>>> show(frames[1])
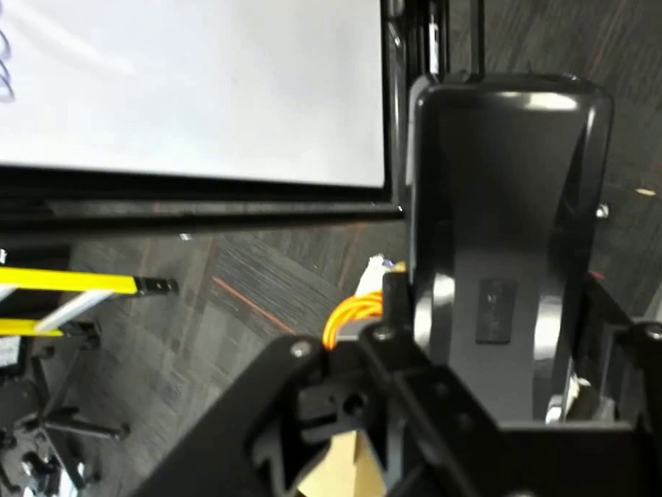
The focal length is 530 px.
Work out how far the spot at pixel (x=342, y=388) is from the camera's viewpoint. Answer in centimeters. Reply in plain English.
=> The spot at pixel (x=342, y=388) lies at roughly 11.6 centimetres from the camera.
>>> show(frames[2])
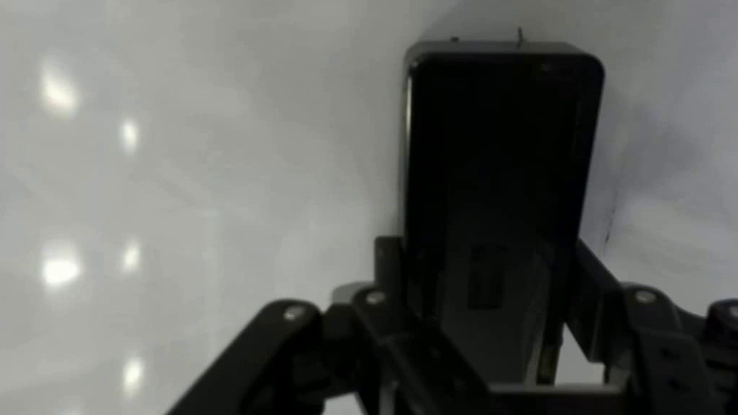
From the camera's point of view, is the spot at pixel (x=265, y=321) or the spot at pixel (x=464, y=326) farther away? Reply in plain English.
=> As for the spot at pixel (x=464, y=326) and the spot at pixel (x=265, y=321), the farther away is the spot at pixel (x=464, y=326).
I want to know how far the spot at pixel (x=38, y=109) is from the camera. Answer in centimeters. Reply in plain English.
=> The depth of the spot at pixel (x=38, y=109) is 13.2 centimetres.
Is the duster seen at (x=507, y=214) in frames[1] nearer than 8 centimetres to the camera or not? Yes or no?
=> no
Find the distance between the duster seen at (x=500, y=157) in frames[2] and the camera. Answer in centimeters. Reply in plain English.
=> The duster seen at (x=500, y=157) in frames[2] has a depth from the camera of 13.5 centimetres.
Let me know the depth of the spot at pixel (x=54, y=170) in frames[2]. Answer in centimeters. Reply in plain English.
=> The spot at pixel (x=54, y=170) in frames[2] is at a depth of 13.8 centimetres.
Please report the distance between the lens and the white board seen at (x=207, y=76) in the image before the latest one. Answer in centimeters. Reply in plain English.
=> The white board seen at (x=207, y=76) in the image before the latest one lies at roughly 53.0 centimetres from the camera.
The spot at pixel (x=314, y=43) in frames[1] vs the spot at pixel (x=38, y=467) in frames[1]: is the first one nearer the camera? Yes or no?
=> yes
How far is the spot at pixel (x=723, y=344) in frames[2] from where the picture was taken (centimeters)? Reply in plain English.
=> The distance from the camera to the spot at pixel (x=723, y=344) in frames[2] is 11.3 centimetres.
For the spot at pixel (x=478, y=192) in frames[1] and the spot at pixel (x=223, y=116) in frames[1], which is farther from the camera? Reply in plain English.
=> Between the spot at pixel (x=478, y=192) in frames[1] and the spot at pixel (x=223, y=116) in frames[1], the more distant from the lens is the spot at pixel (x=223, y=116) in frames[1].
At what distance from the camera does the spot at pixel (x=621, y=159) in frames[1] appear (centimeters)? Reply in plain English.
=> Looking through the camera, the spot at pixel (x=621, y=159) in frames[1] is about 119.8 centimetres away.
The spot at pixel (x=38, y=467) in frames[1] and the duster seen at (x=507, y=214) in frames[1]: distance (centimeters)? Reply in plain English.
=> The segment joining the spot at pixel (x=38, y=467) in frames[1] and the duster seen at (x=507, y=214) in frames[1] has a length of 256.8 centimetres.
